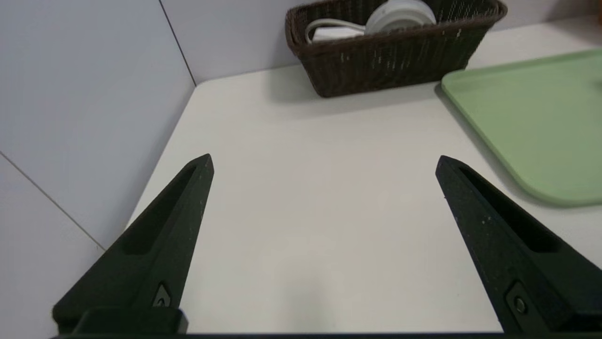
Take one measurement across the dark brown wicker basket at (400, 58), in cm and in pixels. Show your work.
True span: about 26.3 cm
Edge pixels: (289, 48), (476, 48)
Span in the image = 476 - 289 = 187 px
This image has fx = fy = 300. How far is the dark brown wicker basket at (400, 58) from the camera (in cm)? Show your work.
Depth = focal length * true span / span in the image = 300 * 26.3 / 187 = 42.2 cm
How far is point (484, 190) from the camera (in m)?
0.10
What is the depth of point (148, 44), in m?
0.49
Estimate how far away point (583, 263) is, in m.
0.07
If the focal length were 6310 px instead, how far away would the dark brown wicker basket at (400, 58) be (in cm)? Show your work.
Depth = focal length * true span / span in the image = 6310 * 26.3 / 187 = 887.4 cm
